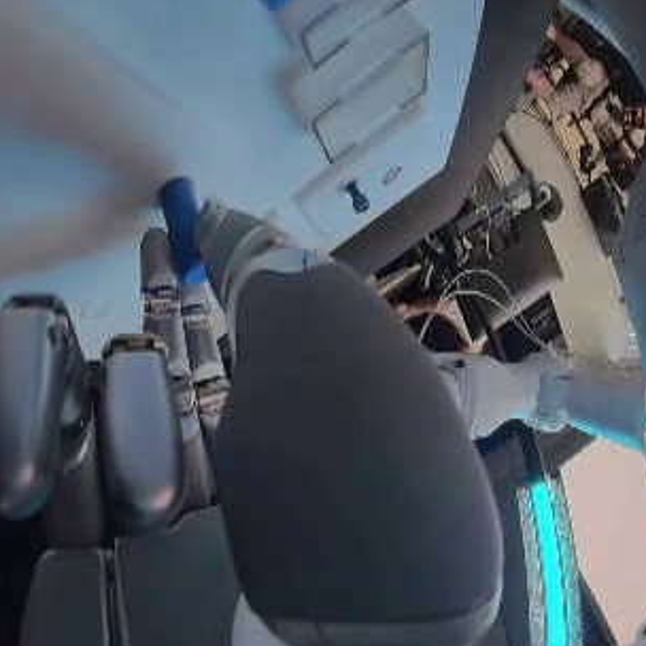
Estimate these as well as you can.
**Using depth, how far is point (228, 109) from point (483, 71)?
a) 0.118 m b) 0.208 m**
b)

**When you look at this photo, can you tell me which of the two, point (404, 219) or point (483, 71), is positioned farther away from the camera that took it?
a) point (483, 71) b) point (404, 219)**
b)

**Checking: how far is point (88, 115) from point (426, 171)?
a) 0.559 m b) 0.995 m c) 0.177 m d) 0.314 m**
d)

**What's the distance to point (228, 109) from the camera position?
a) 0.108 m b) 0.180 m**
a)

